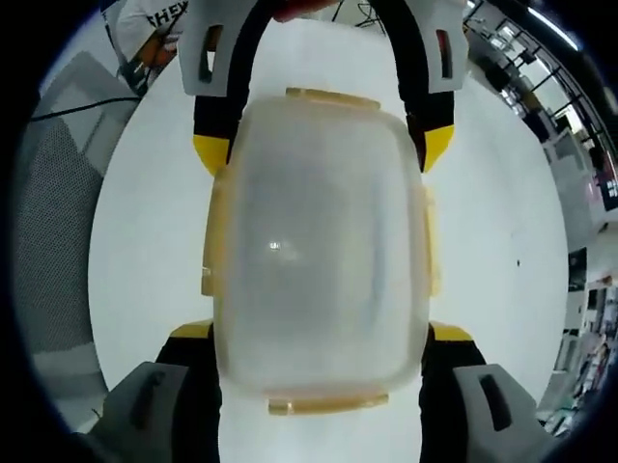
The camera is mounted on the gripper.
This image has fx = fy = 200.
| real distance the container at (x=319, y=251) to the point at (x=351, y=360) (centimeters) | 9.4 |
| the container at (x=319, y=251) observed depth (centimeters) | 15.8 |
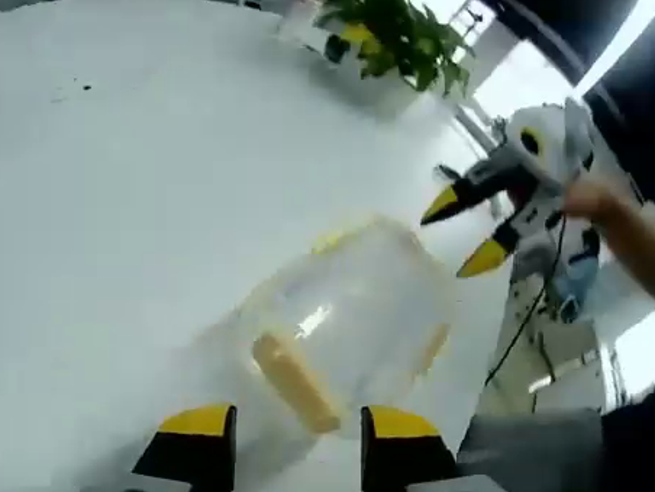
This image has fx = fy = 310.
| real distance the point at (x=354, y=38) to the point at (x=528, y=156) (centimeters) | 42.9 |
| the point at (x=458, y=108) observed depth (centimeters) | 298.0 |
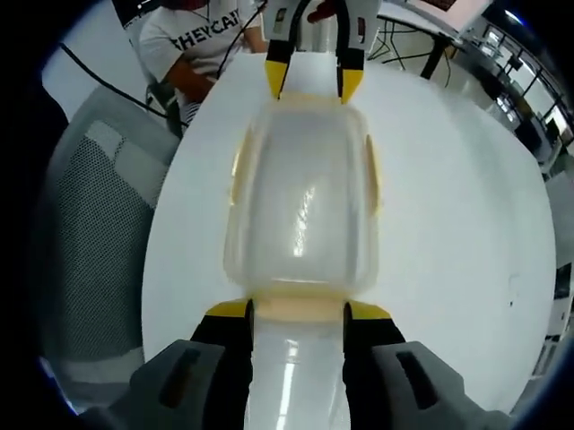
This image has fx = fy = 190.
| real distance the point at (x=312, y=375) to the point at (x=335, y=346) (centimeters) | 4.3 |
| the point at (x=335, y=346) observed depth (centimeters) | 15.5 |
